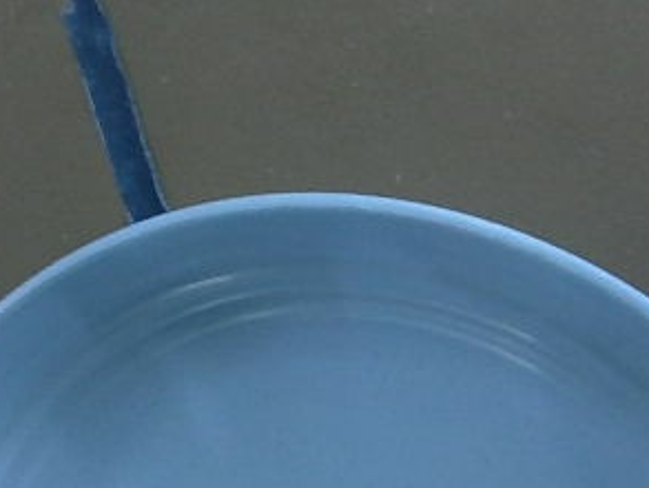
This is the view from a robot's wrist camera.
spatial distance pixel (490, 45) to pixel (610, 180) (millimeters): 34
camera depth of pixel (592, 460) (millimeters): 183
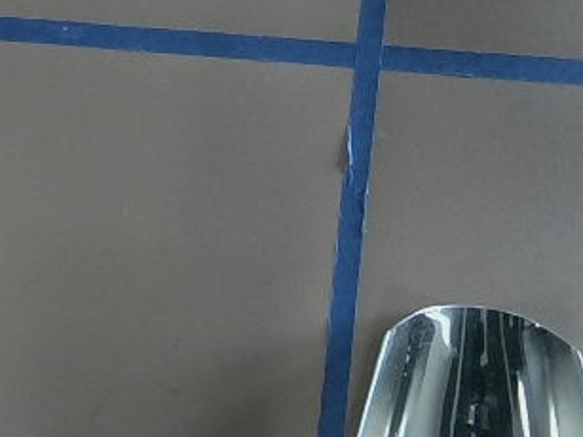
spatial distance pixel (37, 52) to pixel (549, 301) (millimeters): 227
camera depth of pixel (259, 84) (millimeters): 352
